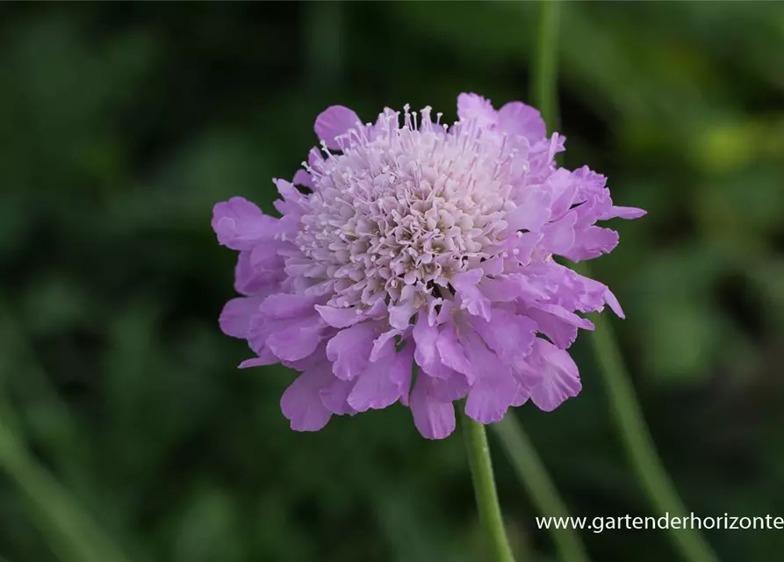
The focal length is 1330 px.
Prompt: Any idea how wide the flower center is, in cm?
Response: 2.8 centimeters

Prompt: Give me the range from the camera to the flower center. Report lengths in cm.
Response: 15.4 centimeters

